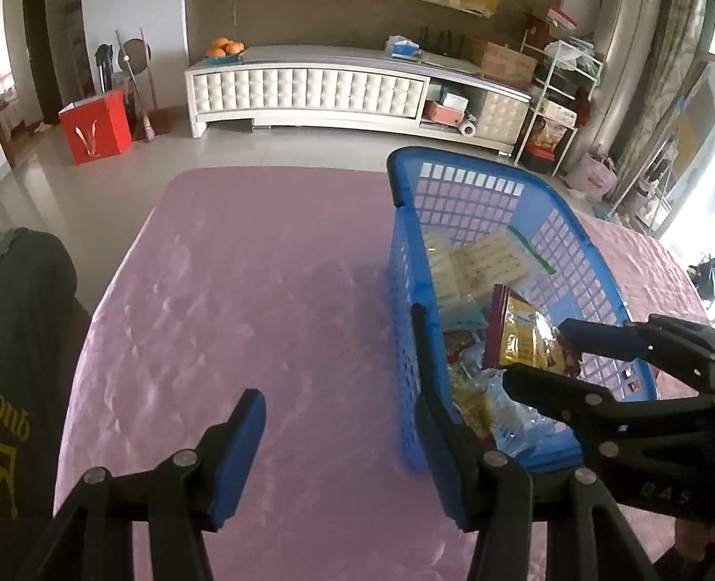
Q: How far is the spot at pixel (535, 70) from me, looking through this camera?
a. 625 mm
b. 1215 mm
c. 165 mm
d. 322 mm
A: b. 1215 mm
Q: What is the distance between the spot at pixel (149, 110) and the spot at pixel (535, 70), measured point to point?
a. 2118 mm
b. 1113 mm
A: a. 2118 mm
Q: how far away is the spot at pixel (107, 452) from the camera in this shot
a. 178 mm
b. 91 mm
A: a. 178 mm
Q: Depth to the spot at pixel (269, 62), please.
a. 5338 mm
b. 1124 mm
c. 1890 mm
d. 3176 mm
A: b. 1124 mm
Q: What's the range from the camera to the spot at pixel (480, 163)?
a. 269 mm
b. 534 mm
A: a. 269 mm
Q: The spot at pixel (149, 110) or the spot at pixel (324, 384): which one is farther away from the camera?
a. the spot at pixel (324, 384)
b. the spot at pixel (149, 110)
A: b. the spot at pixel (149, 110)
Q: Range to the spot at pixel (247, 322)?
a. 1235 mm
b. 583 mm
c. 275 mm
A: c. 275 mm
